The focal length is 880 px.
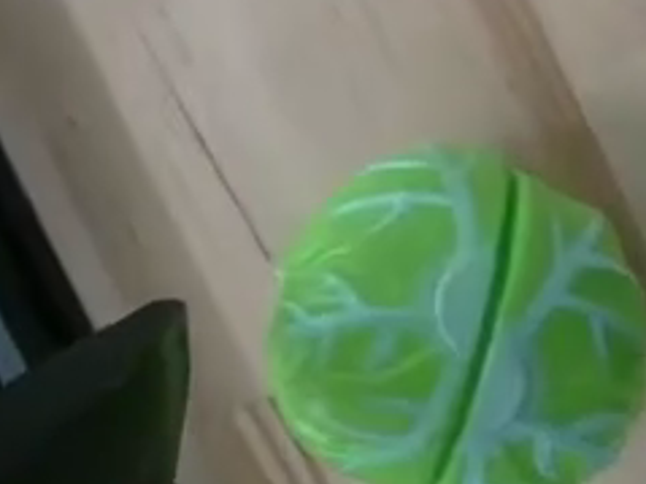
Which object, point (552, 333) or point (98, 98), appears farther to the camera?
point (98, 98)

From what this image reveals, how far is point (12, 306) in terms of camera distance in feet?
0.51

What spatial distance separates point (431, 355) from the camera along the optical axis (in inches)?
4.19

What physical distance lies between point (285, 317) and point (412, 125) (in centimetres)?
4.2

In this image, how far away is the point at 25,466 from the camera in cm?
6.7

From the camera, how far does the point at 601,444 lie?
0.362ft

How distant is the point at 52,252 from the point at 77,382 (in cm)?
8.8

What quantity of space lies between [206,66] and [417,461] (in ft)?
0.25

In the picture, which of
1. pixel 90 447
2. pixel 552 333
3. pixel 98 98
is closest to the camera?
pixel 90 447

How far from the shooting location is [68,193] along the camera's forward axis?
6.41 inches

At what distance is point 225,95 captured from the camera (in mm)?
149

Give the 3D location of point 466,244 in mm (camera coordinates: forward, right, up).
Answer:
(106, 18, 0)

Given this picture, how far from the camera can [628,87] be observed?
128 millimetres

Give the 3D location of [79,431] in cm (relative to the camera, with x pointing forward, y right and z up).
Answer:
(7.6, -2.0, -1.6)

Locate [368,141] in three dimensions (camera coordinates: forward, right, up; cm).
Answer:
(14.3, 0.8, 1.7)

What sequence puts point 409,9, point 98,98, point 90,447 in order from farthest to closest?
1. point 98,98
2. point 409,9
3. point 90,447

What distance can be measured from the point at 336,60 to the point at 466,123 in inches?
0.93

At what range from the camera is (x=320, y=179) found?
0.15 metres

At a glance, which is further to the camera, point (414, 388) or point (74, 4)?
point (74, 4)

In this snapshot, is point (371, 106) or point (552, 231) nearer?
point (552, 231)

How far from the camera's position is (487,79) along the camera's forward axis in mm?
135

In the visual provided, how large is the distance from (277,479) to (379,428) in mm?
58

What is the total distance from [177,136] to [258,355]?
1.62 inches
